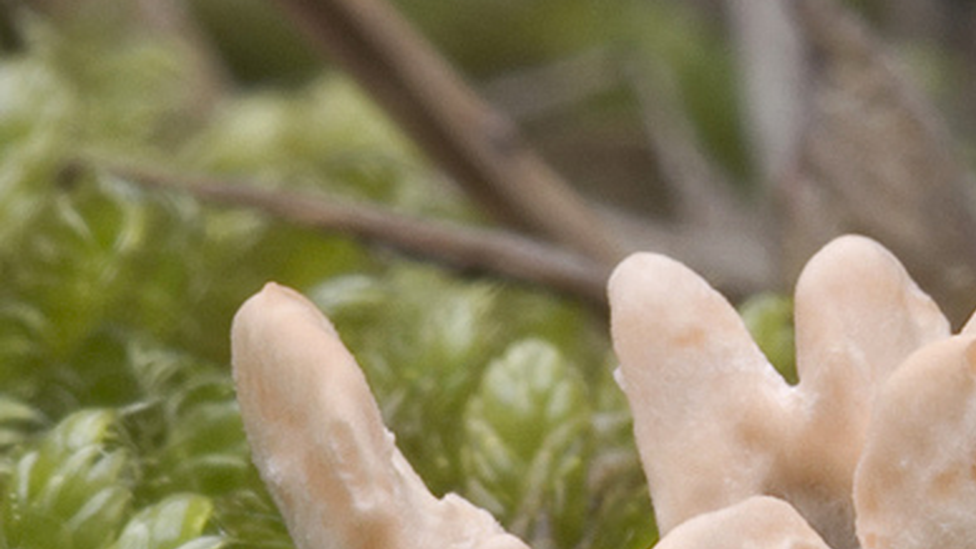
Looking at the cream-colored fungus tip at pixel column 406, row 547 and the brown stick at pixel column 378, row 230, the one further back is the brown stick.
